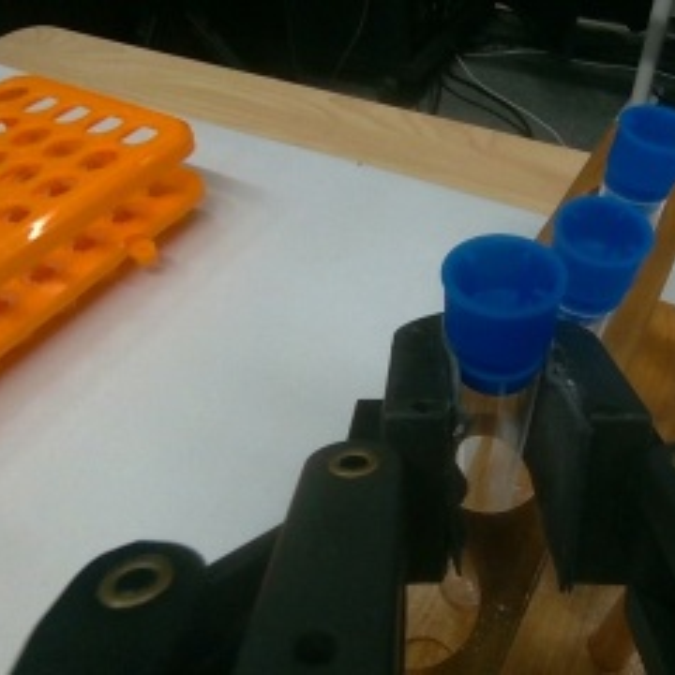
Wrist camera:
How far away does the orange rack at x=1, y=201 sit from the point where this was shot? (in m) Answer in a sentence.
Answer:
From the lens, the orange rack at x=1, y=201 is about 0.241 meters away.
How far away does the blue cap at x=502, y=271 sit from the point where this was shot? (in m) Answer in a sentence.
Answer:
From the lens, the blue cap at x=502, y=271 is about 0.076 meters away.
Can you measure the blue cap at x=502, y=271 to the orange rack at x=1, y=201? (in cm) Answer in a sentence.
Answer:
The segment joining the blue cap at x=502, y=271 and the orange rack at x=1, y=201 has a length of 24.7 centimeters.
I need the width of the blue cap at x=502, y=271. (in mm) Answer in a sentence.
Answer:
The real width of the blue cap at x=502, y=271 is roughly 13 millimeters.
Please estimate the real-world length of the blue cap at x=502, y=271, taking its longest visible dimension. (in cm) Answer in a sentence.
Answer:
The estimated length of the blue cap at x=502, y=271 is 2.0 centimeters.
